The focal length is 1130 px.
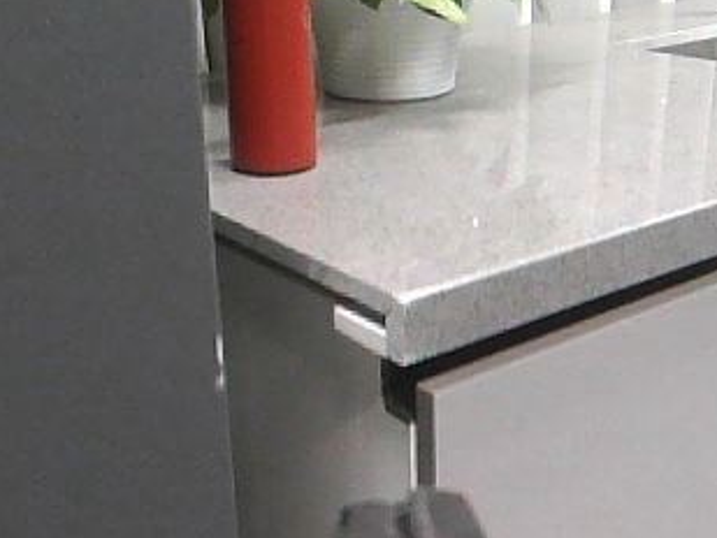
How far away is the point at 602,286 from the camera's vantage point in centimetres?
73.3

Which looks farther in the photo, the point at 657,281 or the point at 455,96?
the point at 455,96

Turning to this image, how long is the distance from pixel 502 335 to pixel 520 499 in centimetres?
11.3

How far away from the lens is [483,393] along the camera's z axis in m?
0.692

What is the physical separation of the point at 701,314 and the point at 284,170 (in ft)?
1.088

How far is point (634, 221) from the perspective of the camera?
74.6cm

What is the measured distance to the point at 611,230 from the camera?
0.728m

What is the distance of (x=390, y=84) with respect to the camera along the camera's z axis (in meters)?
1.112

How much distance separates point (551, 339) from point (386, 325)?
0.417ft

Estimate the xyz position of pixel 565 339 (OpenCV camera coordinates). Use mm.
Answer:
(133, 46, 726)

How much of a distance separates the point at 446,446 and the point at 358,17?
52.5 centimetres

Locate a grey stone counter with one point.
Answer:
[632, 179]

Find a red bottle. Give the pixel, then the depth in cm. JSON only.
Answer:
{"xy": [265, 10], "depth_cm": 82.4}

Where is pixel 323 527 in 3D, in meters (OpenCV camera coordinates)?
(-0.025, 0.185, 0.815)

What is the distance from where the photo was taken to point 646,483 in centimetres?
83.0

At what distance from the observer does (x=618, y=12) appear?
5.176 feet

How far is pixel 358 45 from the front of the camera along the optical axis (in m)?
1.095
